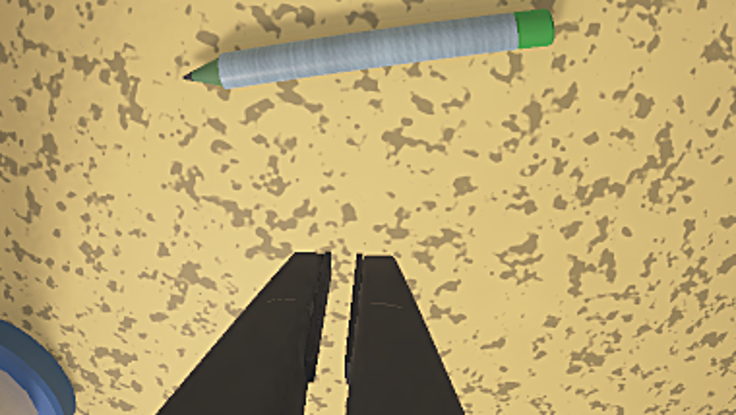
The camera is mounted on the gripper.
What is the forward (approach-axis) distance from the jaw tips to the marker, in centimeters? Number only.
9.9
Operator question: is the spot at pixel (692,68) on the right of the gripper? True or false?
True
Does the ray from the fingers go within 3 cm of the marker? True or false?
True
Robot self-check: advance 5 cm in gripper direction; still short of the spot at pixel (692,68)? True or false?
True
